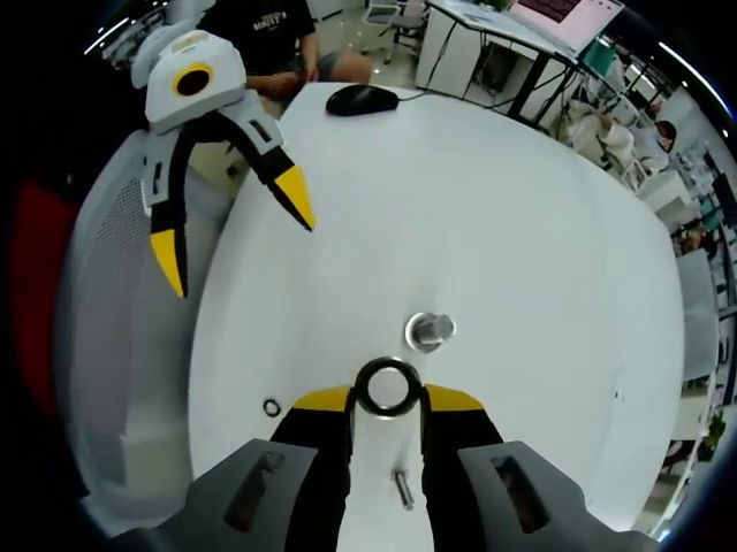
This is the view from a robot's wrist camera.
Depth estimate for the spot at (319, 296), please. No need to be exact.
About 23 centimeters.
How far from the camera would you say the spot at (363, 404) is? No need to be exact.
About 12 centimeters.
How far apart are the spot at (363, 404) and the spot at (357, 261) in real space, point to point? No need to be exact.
About 15 centimeters.
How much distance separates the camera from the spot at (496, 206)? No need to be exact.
About 27 centimeters.
